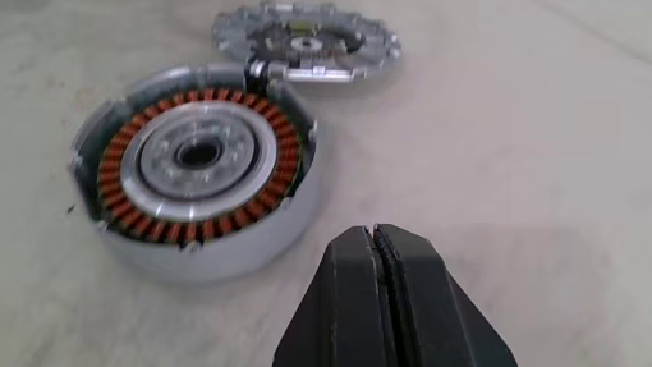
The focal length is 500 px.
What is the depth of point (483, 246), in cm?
19.0
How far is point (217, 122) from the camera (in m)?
0.201
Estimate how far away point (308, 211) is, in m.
0.193
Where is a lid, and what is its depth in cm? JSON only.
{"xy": [306, 42], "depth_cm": 25.0}
